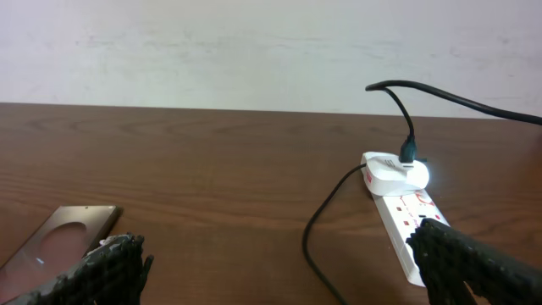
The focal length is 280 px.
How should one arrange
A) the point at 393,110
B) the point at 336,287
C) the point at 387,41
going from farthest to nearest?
1. the point at 393,110
2. the point at 387,41
3. the point at 336,287

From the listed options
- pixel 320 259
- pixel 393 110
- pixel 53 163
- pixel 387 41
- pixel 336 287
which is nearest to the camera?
pixel 336 287

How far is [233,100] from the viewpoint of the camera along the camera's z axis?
59.7 centimetres

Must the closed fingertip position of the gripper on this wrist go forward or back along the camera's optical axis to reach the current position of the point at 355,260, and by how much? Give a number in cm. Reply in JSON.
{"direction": "forward", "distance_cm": 18.6}

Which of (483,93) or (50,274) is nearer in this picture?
(50,274)

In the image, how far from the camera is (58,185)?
381 millimetres

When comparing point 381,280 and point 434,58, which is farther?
point 434,58

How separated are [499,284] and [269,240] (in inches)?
10.12

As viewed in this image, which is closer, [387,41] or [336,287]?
[336,287]

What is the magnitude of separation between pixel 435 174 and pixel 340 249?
0.220 m

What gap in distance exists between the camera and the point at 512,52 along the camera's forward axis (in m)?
0.515

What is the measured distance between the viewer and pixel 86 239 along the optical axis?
0.293 m

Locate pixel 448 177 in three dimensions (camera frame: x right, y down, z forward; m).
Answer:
(0.267, 0.039, 0.405)

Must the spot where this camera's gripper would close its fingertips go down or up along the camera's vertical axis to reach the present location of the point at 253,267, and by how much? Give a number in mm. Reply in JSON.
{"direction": "down", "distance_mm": 81}

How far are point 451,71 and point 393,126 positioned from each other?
0.159m

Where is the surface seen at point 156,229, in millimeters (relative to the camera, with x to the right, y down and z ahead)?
(-129, 90, 315)

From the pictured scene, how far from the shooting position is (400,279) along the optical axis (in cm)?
26.3

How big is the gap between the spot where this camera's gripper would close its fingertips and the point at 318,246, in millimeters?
220

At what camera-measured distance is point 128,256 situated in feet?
0.296

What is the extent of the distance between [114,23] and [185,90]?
17.9 cm

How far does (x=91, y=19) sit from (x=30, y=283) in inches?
18.99

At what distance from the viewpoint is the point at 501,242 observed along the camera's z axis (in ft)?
0.991

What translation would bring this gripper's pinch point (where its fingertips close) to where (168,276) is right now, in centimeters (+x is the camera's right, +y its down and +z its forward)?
(-9.7, 8.6, 16.9)

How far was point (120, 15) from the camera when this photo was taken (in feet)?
1.709

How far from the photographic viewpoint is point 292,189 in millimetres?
378

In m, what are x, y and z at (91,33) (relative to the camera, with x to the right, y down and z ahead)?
(-0.351, -0.235, 0.541)

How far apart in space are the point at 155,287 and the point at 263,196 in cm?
16.4
